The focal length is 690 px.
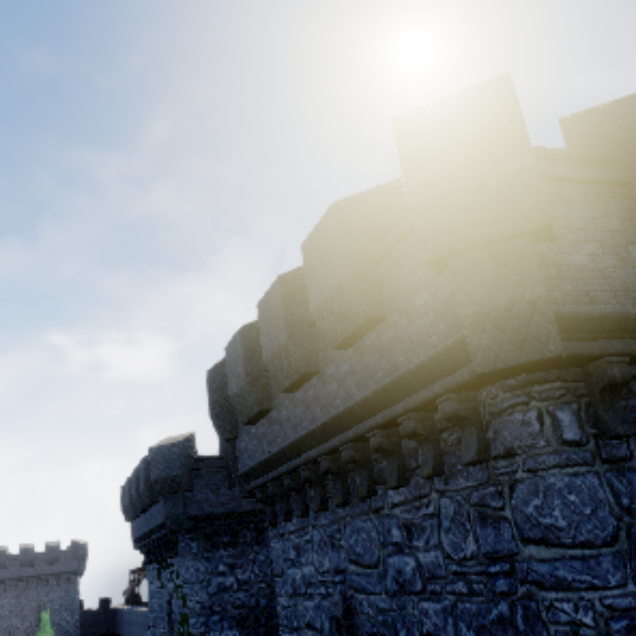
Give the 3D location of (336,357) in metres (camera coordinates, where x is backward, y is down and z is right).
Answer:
(-11.03, 0.64, 0.26)

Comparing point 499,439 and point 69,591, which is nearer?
point 499,439

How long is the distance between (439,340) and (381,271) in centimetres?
171

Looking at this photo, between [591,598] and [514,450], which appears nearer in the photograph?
[591,598]

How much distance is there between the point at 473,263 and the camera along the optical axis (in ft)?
25.3

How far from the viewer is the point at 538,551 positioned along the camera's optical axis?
7.46m

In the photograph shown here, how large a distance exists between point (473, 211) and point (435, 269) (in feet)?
2.69

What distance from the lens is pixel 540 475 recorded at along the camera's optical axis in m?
7.55

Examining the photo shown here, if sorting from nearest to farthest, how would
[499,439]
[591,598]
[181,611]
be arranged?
[591,598] → [499,439] → [181,611]

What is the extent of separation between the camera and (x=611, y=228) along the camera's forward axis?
27.2ft

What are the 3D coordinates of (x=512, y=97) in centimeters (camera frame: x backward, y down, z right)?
(-769, -237, 207)

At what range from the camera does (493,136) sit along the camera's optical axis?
25.1ft

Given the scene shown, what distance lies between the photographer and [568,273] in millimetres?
7787

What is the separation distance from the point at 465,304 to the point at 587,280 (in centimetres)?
141

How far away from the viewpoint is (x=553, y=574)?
7.29 meters

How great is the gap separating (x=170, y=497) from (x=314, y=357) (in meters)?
15.3

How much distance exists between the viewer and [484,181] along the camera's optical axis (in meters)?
7.58

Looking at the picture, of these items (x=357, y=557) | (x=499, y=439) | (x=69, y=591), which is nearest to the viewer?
(x=499, y=439)

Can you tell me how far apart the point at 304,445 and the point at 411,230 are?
515 cm

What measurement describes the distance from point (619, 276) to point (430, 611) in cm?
499

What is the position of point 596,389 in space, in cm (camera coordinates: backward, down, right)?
(-780, 80, 301)

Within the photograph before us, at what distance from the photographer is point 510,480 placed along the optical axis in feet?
25.9
